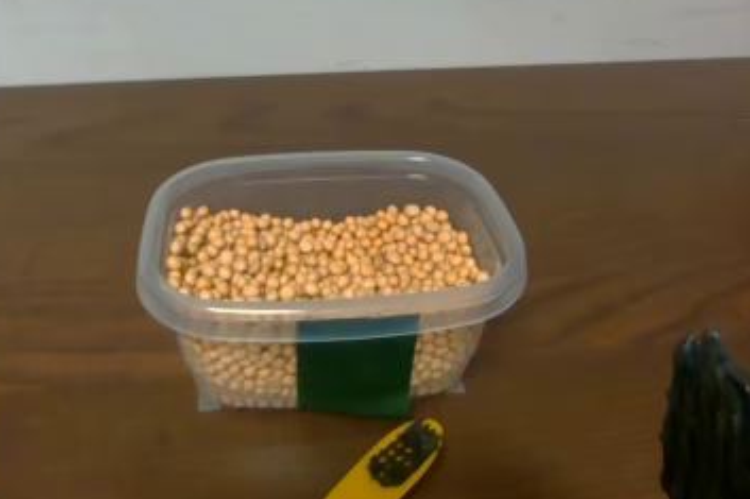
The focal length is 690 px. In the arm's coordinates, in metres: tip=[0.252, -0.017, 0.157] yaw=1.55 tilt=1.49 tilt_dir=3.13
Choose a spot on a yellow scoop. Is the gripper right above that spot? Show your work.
Yellow scoop: at (377, 483)
Spot straight below the gripper: below the image
Error right in the image ≈ 0.024 m
Error up in the image ≈ 0.104 m
Image right, in the arm's axes = (cos(yaw), sin(yaw)) = (cos(1.55), sin(1.55)) = (0.021, 1.000)
Image up, in the arm's axes = (-sin(yaw), cos(yaw)) = (-1.000, 0.021)
Move = error right · image right + error up · image up = 0.024 · (0.021, 1.000) + 0.104 · (-1.000, 0.021) = (-0.103, 0.026) m
New position = tip + move = (0.252, -0.017) + (-0.103, 0.026) = (0.149, 0.009) m
Distance to move = √((-0.103)² + 0.026²) = 0.106 m
Lined up (within 0.02 m)? 0.106 ≥ 0.02, so no
